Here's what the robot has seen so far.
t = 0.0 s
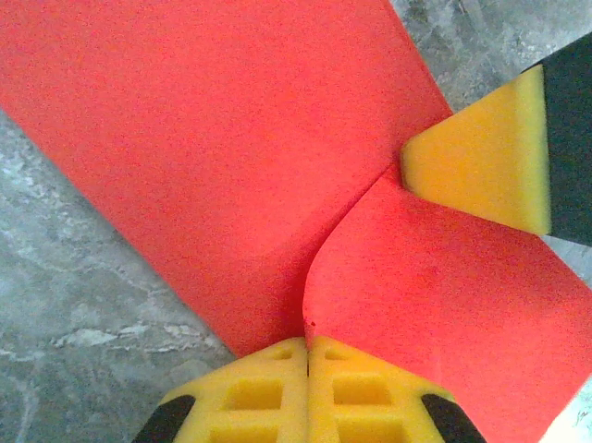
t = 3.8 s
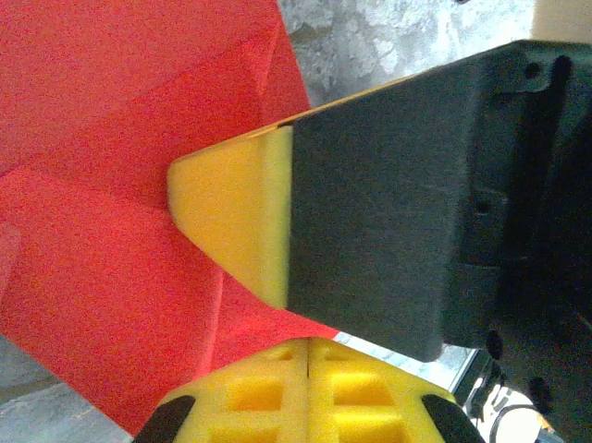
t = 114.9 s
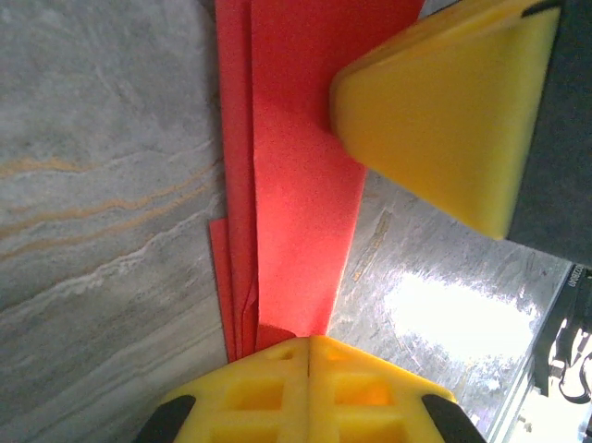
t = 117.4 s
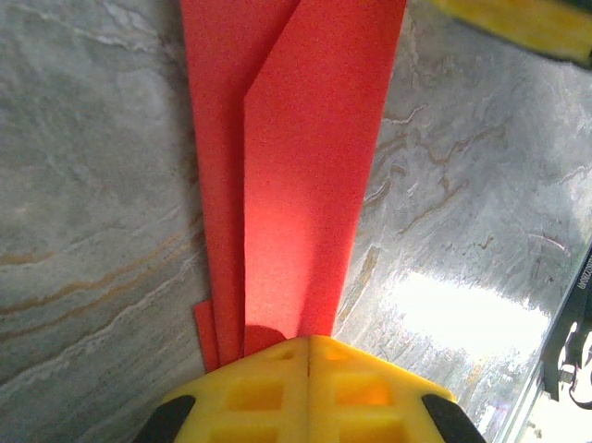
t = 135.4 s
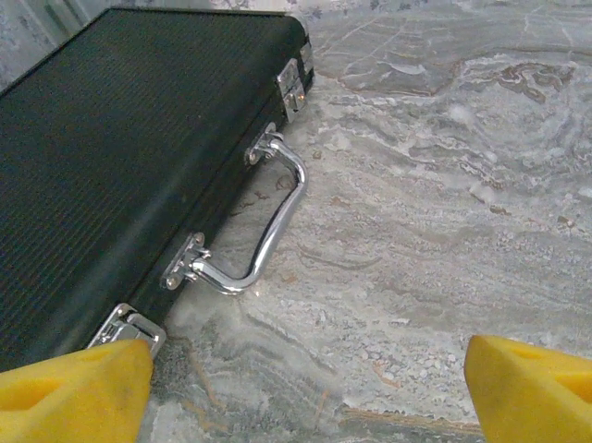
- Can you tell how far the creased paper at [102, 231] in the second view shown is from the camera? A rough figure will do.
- about 8 centimeters
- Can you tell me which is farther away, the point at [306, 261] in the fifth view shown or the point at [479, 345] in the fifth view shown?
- the point at [306, 261] in the fifth view shown
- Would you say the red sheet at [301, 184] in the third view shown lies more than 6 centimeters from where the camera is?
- yes
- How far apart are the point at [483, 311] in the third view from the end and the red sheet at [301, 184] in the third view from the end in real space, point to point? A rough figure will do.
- about 15 centimeters
